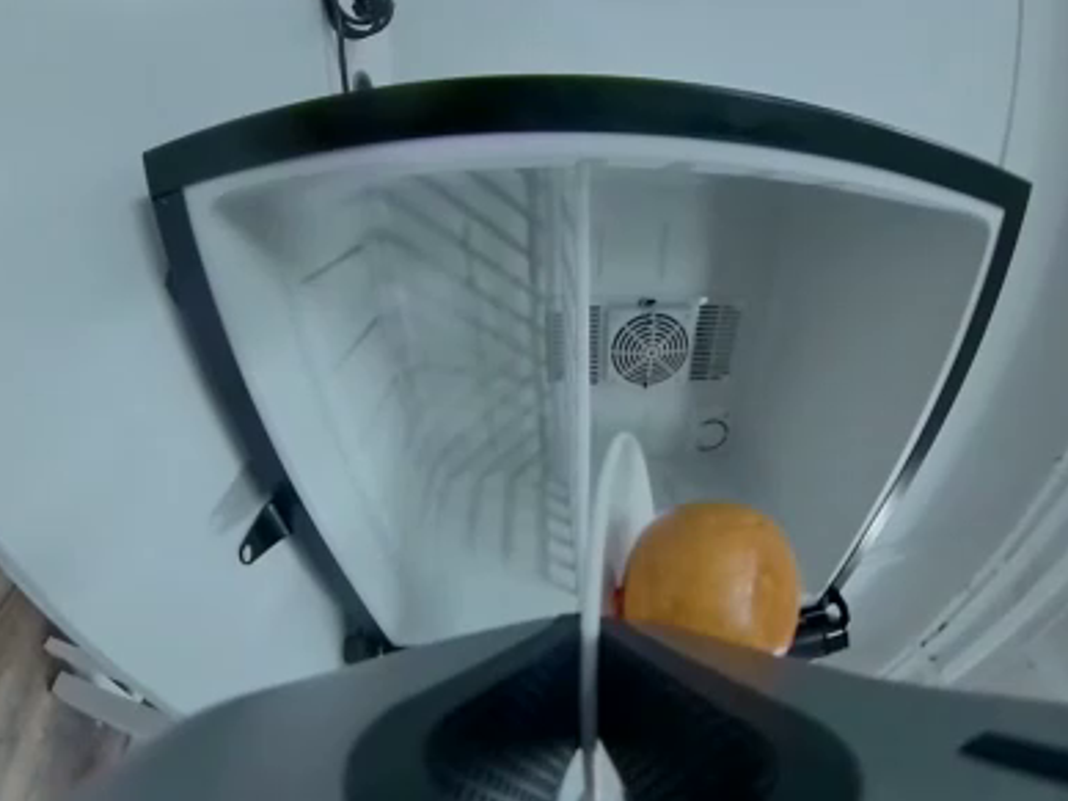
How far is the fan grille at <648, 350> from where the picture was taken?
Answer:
0.419 meters
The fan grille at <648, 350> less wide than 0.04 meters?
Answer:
no
